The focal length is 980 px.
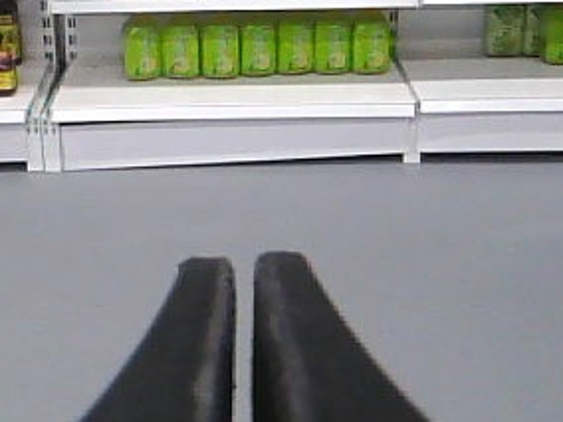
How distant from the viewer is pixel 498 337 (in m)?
1.793

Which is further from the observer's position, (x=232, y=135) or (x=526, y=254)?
(x=232, y=135)

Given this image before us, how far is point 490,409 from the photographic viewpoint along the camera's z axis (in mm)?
1621

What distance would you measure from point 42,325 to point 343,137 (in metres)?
0.892

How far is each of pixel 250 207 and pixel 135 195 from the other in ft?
0.903

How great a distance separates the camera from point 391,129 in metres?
2.362

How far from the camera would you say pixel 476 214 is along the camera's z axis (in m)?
2.191

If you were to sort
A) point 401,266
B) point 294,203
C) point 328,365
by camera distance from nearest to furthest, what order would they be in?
point 328,365 < point 401,266 < point 294,203

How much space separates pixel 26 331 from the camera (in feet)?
5.886

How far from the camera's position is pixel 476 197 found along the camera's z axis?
7.435 ft

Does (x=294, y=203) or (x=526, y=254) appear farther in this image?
(x=294, y=203)

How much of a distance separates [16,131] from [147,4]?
43.4 cm

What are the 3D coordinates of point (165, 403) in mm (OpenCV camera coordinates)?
(-10, 16, 86)

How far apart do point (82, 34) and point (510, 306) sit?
1.311m

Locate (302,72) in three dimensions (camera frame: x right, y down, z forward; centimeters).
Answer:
(5.4, -35.3, 249.0)

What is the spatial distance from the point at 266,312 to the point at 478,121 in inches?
91.01

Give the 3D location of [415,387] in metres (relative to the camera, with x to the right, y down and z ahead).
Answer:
(0.216, 0.284, 1.670)

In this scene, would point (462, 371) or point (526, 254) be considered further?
point (526, 254)

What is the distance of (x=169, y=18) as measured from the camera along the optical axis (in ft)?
7.902

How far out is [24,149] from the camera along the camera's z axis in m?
2.327

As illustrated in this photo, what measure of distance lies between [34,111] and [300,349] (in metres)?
2.298

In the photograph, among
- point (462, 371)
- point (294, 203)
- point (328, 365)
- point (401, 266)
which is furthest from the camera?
point (294, 203)

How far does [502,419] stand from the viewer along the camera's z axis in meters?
1.602
